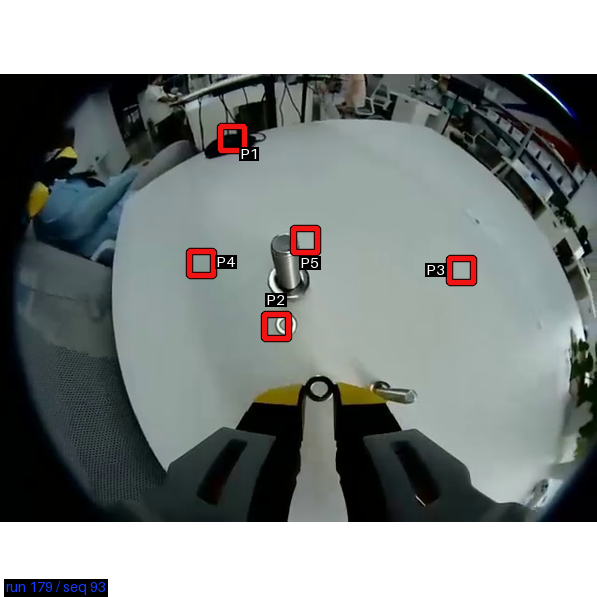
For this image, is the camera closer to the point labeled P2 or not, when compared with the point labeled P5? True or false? true
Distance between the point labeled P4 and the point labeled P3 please approx. 31.4 centimeters
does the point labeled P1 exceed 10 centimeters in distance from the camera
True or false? true
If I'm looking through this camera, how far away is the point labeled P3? approx. 20.2 centimeters
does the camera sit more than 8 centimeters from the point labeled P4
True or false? true
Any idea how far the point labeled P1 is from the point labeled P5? approx. 32.0 centimeters
